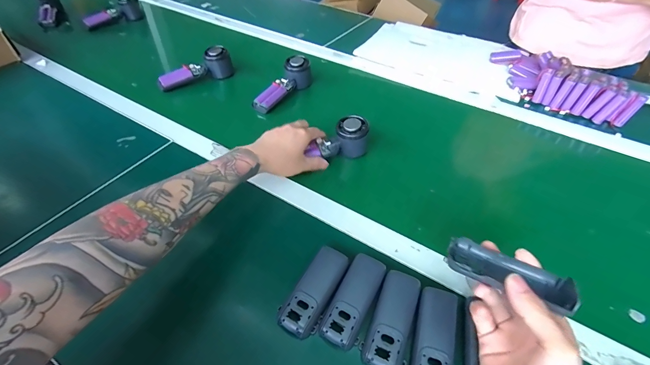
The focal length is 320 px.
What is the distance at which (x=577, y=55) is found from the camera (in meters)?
0.768

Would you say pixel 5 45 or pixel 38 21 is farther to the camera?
pixel 38 21

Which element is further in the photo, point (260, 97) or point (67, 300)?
point (260, 97)

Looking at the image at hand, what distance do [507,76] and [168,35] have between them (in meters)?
1.093

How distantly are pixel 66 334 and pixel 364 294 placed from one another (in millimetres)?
276

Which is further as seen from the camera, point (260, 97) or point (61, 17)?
point (61, 17)

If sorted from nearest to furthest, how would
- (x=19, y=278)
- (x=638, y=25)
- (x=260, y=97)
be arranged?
(x=19, y=278) < (x=260, y=97) < (x=638, y=25)

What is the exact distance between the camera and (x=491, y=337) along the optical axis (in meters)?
0.302

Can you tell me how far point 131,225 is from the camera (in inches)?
11.52

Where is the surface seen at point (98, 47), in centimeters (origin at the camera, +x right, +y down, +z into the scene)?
(-69.2, -41.2, 97.2)

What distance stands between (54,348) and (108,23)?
0.974m

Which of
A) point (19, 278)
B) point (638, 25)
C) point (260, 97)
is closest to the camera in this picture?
point (19, 278)

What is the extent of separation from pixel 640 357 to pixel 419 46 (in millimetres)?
760

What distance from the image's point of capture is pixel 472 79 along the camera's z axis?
2.429 feet

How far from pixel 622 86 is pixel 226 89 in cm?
81.8

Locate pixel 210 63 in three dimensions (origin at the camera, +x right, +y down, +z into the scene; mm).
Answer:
(-252, -263, 700)

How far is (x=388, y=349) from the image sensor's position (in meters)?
0.336

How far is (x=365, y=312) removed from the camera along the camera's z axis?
0.367 m

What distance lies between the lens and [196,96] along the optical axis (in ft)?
2.382

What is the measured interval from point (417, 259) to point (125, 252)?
1.093 ft

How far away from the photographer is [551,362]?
9.30 inches

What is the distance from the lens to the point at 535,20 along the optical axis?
2.665 feet

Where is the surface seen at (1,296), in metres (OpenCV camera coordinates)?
(-0.218, 0.077, 0.218)
